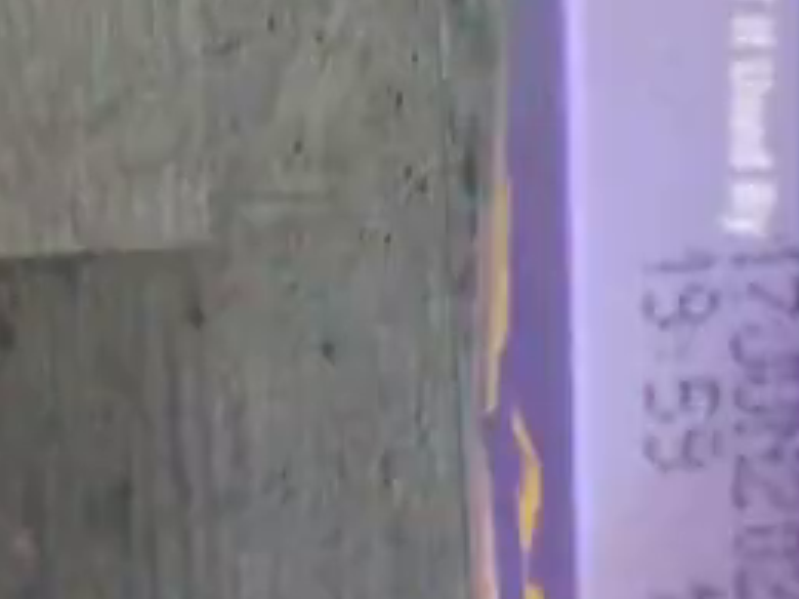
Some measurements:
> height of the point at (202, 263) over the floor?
0.0 cm
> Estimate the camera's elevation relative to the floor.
44.2 cm
